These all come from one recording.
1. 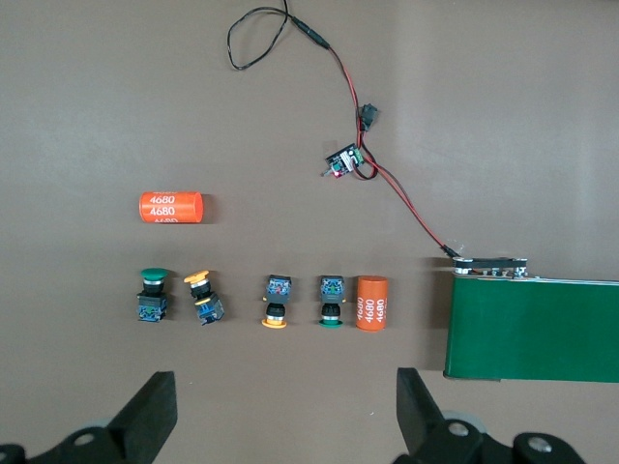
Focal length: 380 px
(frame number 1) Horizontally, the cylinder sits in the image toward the left.
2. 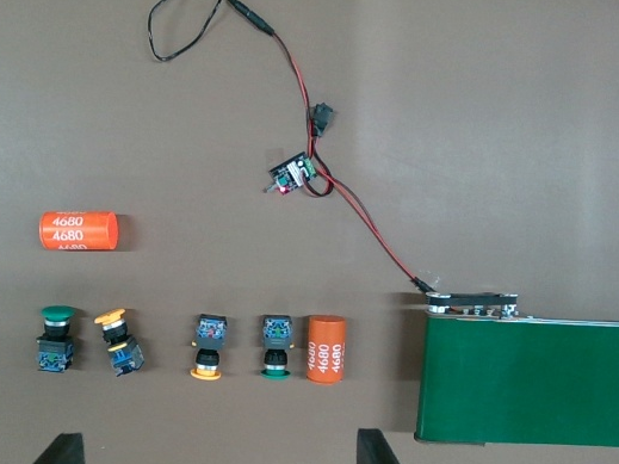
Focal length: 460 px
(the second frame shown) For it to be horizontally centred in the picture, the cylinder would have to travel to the right.
